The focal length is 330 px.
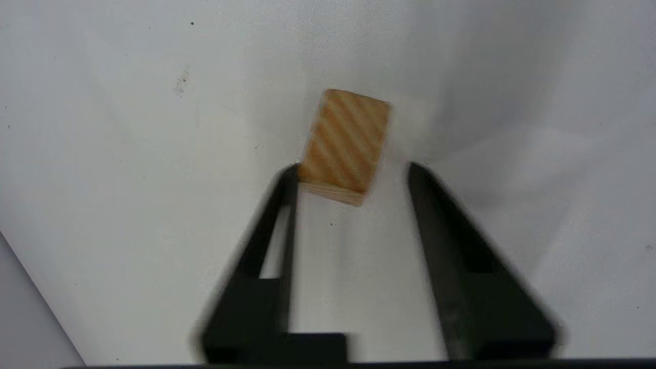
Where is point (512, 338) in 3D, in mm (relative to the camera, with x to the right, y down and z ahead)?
(35, 29, 64)

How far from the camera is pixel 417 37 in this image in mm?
104

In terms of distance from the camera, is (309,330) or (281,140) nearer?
(281,140)

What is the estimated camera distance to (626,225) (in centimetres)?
12.2

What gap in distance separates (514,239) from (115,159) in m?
0.186

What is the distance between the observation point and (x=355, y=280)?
0.168m

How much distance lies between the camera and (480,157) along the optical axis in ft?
0.395

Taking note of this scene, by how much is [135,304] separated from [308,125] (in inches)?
7.64

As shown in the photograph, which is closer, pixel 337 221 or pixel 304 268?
pixel 337 221

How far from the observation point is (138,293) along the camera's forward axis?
220 millimetres

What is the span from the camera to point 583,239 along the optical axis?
12.8 centimetres

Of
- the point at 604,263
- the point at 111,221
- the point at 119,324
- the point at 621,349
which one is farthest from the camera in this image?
the point at 119,324

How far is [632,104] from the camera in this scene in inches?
3.98

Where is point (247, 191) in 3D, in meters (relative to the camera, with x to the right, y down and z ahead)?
(-0.040, 0.001, 0.153)

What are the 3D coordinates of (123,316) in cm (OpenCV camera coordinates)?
(-15.5, 9.5, 24.2)

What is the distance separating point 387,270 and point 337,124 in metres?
0.084

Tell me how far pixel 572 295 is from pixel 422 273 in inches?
2.55

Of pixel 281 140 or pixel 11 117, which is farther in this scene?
pixel 11 117

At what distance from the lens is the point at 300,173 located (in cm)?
10.9

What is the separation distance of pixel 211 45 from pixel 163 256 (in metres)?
0.129

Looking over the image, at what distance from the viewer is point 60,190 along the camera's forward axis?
18.2cm

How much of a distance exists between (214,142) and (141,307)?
158 millimetres

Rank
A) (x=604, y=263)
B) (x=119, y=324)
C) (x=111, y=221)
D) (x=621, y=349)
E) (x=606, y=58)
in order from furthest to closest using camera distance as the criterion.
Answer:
(x=119, y=324)
(x=111, y=221)
(x=621, y=349)
(x=604, y=263)
(x=606, y=58)
